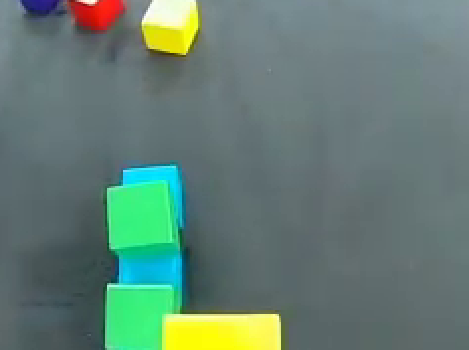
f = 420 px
1. In this image, is the green cube seen at x=143, y=224 narrower than 0.06m?
yes
2. what is distance of the green cube seen at x=143, y=224 to the camera
about 0.188m
